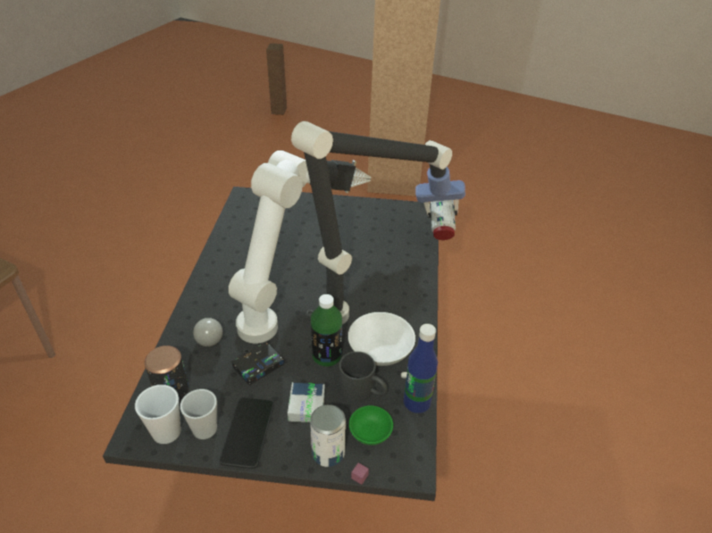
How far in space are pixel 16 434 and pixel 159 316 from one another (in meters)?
0.693

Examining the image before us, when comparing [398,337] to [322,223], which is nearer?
[322,223]

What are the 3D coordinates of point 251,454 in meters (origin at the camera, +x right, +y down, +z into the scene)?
(-0.209, 0.377, 1.179)

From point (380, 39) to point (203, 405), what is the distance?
6.823ft

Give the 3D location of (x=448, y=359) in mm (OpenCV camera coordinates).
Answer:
(380, 380, 2413)

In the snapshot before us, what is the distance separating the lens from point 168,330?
1.436 m

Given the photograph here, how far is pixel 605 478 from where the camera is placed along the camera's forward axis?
2029 mm

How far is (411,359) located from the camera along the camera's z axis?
1.193 meters

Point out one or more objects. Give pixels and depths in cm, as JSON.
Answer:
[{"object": "bowl", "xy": [382, 337], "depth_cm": 142.7}, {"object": "cup", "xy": [198, 408], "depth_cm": 122.3}, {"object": "bottle", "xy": [326, 332], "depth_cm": 128.8}]

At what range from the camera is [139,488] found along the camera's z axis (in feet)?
6.441

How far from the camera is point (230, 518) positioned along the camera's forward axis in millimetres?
1895

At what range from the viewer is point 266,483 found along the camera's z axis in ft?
6.520

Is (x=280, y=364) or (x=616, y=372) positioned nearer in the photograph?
(x=280, y=364)

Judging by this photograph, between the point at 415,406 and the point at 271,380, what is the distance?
329mm

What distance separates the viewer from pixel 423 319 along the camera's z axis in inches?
58.44

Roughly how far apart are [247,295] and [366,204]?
2.160 ft

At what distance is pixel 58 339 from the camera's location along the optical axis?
244.6 cm
